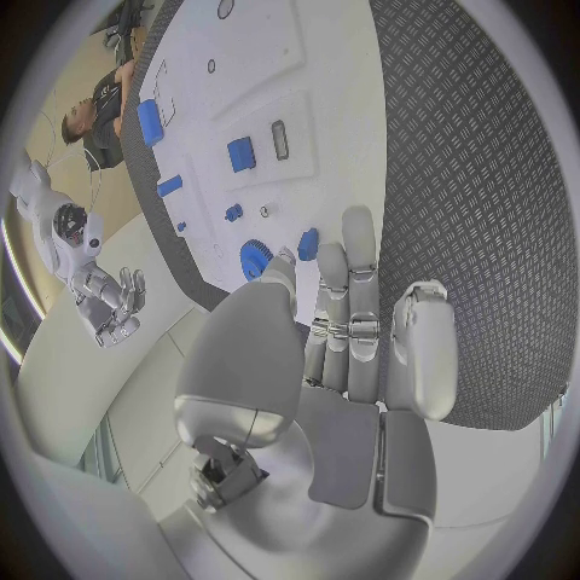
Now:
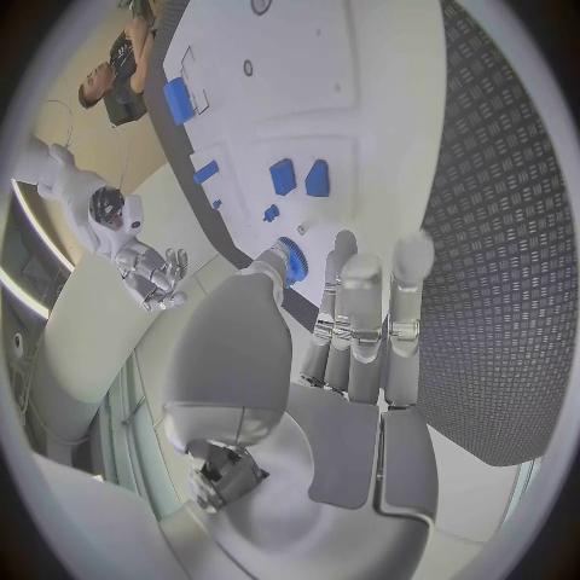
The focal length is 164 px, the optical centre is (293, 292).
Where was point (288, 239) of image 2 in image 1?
[253, 240]
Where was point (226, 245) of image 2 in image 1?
[195, 284]
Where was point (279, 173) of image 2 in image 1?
[238, 148]
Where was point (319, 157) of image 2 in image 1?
[275, 119]
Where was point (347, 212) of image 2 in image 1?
[309, 169]
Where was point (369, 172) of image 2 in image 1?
[324, 115]
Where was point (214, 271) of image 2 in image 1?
[188, 326]
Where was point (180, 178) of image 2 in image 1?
[149, 218]
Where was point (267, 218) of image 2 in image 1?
[229, 217]
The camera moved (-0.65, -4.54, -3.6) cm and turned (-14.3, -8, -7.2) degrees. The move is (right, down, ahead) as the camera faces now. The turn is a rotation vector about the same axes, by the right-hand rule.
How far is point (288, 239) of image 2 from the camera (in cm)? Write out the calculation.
Match in image 1: (253, 240)
Lens distortion: too large to triangulate
Estimated depth ≈ 21.3 cm
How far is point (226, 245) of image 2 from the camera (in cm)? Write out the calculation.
Match in image 1: (195, 284)
Lens distortion: too large to triangulate
Estimated depth ≈ 50.9 cm
